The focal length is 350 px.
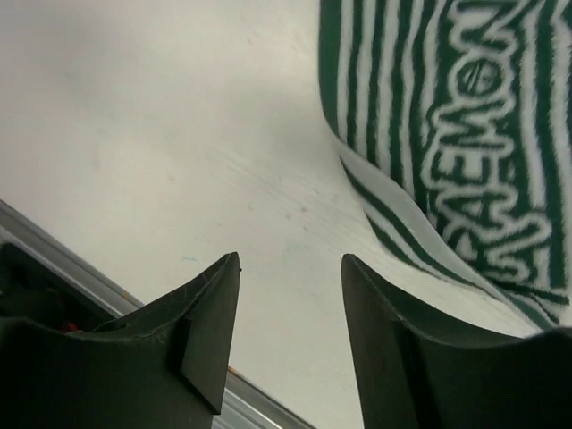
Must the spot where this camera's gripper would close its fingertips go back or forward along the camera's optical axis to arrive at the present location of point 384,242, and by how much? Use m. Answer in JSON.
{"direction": "forward", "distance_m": 0.137}

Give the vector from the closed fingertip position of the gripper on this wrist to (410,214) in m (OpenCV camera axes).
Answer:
(0.093, -0.022, 0.126)

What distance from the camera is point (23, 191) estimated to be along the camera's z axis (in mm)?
427

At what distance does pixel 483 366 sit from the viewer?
45 mm

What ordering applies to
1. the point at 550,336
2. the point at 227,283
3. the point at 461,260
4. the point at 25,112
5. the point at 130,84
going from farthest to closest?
the point at 25,112, the point at 130,84, the point at 461,260, the point at 227,283, the point at 550,336

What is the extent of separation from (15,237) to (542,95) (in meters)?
0.563

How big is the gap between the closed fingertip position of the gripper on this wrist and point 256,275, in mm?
192

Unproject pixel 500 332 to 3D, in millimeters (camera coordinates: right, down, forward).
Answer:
(160, 86, 269)

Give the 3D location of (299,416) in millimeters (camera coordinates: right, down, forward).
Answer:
(7, 196, 350)

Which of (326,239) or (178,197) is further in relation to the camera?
(178,197)

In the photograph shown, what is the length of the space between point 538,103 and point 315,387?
0.297 metres

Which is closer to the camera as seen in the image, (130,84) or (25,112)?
(130,84)

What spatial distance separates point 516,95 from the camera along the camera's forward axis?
0.770 ft

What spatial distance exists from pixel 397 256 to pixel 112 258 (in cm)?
31.2

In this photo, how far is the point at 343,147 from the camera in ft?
0.926

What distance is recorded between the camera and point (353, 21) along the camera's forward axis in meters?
0.261

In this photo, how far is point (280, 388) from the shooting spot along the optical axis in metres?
0.351

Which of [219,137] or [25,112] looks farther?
[25,112]

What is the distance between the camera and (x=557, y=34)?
0.221 meters

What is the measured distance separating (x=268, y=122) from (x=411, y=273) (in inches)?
6.79

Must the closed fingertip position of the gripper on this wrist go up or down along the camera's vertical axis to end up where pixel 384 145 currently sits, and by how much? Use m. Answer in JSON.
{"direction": "up", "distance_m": 0.076}

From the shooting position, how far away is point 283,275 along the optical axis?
1.064 ft

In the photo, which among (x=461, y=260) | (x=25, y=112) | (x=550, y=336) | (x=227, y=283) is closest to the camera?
(x=550, y=336)

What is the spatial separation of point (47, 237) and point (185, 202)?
8.51 inches

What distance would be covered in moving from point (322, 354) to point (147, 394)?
0.287 m

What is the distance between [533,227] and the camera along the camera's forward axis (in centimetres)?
24.7

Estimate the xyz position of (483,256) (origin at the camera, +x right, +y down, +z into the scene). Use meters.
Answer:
(0.143, 0.027, 0.262)
